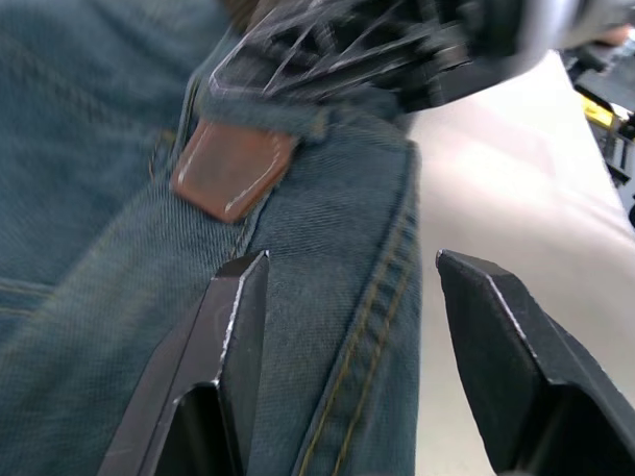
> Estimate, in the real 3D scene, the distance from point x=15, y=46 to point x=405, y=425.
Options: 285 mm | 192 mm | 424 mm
192 mm
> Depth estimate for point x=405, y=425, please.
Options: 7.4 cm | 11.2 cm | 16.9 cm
11.2 cm
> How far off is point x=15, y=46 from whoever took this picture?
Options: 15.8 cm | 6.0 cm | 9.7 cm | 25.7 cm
15.8 cm
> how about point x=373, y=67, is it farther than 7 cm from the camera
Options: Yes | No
Yes
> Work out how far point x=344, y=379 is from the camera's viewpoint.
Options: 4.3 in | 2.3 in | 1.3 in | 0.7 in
4.3 in
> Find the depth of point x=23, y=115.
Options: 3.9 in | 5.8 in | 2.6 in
5.8 in
